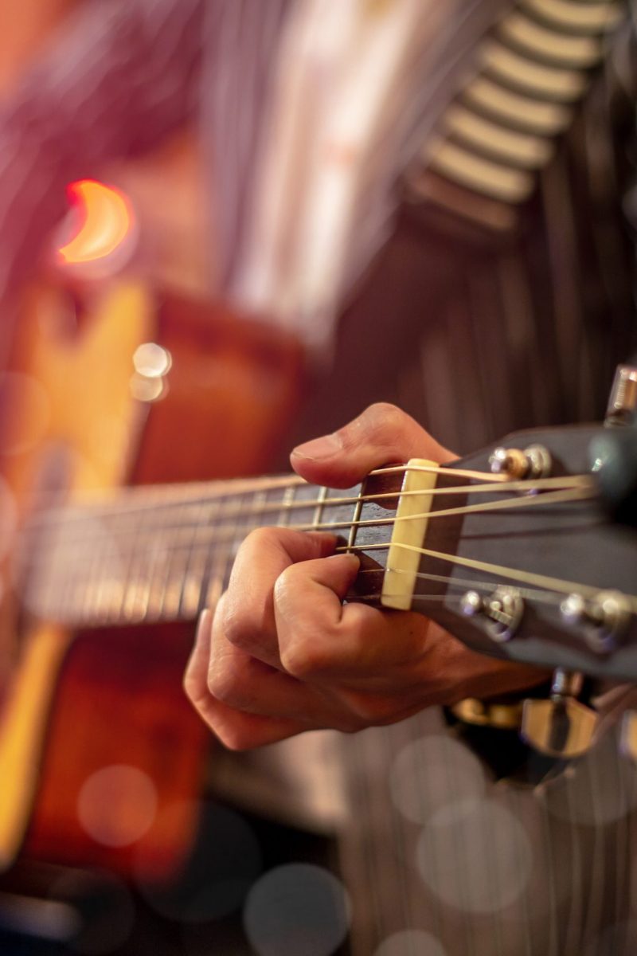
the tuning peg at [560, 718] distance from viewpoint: 35.6 centimetres
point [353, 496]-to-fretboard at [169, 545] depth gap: 13.8 centimetres
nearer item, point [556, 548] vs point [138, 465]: point [556, 548]
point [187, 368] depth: 64.4 centimetres
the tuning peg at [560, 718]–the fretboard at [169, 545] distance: 19.1 centimetres
